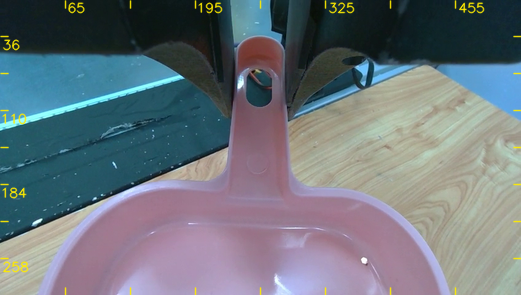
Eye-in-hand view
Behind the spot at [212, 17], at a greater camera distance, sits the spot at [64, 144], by 7.1 in.
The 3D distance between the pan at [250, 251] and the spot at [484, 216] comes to 10.6 in.
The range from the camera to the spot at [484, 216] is 10.2 in.
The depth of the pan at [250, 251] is 4.6 in.
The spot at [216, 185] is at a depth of 4.2 in.
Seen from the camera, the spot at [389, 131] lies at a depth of 12.8 in.
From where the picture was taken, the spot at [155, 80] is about 13.0 in away.
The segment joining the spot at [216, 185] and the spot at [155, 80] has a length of 10.5 in.
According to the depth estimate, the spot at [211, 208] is 4.5 in from the camera.
